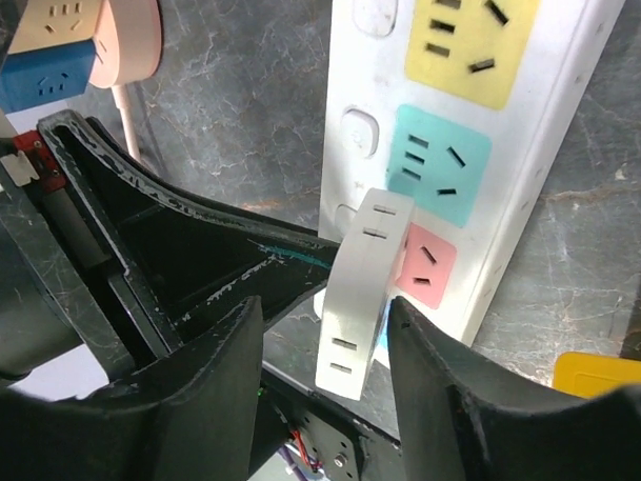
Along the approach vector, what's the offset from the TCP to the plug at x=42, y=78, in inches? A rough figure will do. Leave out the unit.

7

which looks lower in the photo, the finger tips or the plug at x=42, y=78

the finger tips

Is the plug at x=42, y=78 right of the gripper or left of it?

left

